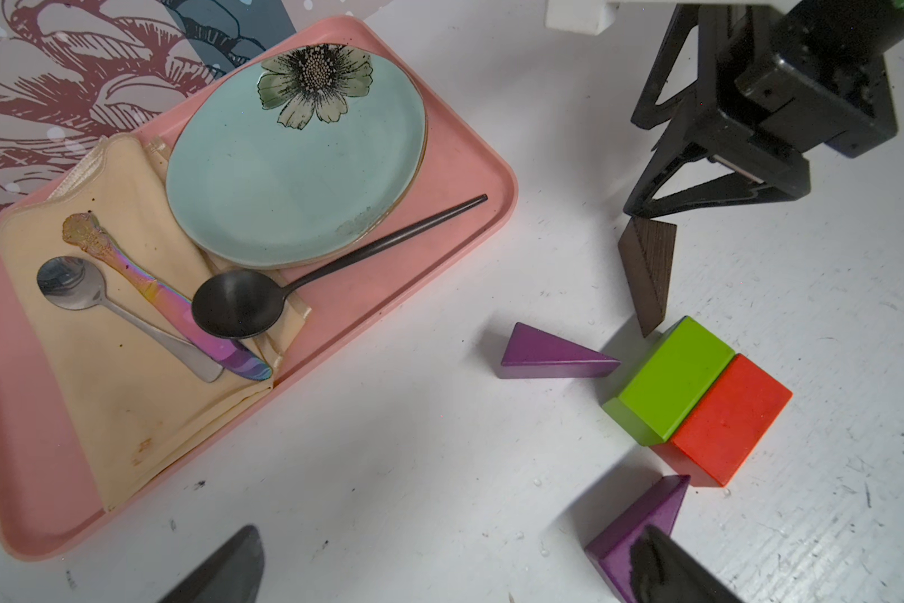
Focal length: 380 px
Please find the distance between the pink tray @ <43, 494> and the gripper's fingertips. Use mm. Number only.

289

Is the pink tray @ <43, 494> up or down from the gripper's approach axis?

down

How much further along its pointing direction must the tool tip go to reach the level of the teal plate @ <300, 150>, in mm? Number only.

264

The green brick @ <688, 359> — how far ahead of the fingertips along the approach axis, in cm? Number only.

10.6

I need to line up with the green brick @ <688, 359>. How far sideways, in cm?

right 12.6

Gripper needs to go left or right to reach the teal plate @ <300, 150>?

left

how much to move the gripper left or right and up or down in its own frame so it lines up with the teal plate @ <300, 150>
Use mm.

left 115; up 71

